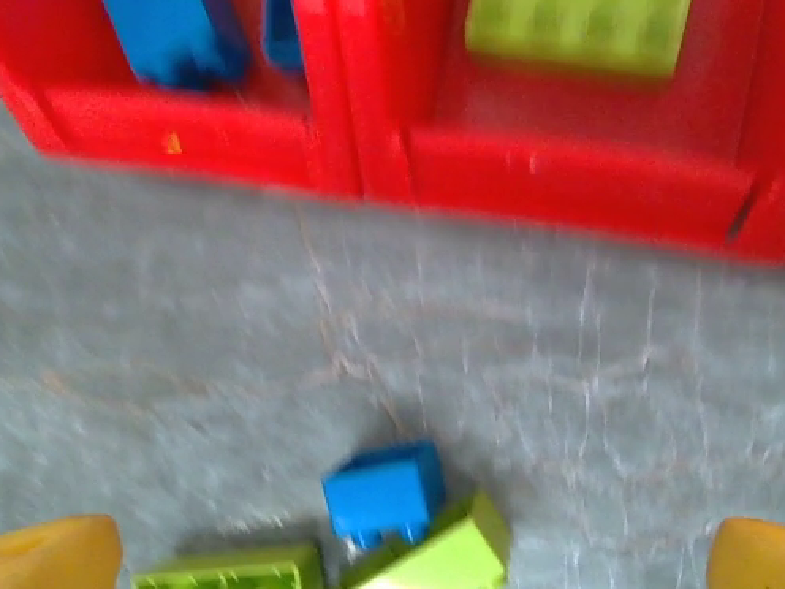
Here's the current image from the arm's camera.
Prompt: With sorted(objs, key=lambda o: o.x), would the blue lego at (171, 11) appear after or before a detection at the image's centre column?
Response: Before.

Prompt: With columns numbered from the left edge, is the column shift that would bring the green brick at (572, 3) to the centre negative or positive?
Response: Negative.

Prompt: Would the blue lego at (171, 11) get closer to the centre if the camera's view shifted left?
Response: Yes.

Prompt: Turn this picture upside down. Is the blue brick at (284, 51) then on the left or right of the green brick at (572, 3)?
Response: Right.

